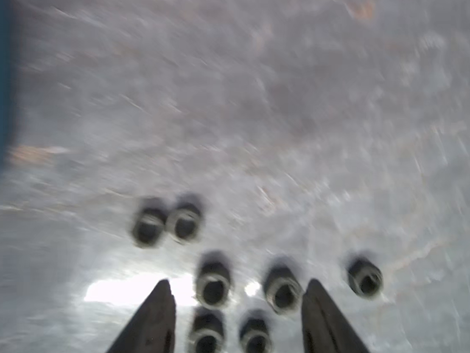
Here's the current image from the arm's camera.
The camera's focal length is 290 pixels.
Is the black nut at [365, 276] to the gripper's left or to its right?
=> right
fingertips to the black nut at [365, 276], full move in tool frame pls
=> right 9.3 centimetres, then down 8.7 centimetres, then forward 8.0 centimetres
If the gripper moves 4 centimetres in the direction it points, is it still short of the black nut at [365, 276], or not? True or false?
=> true
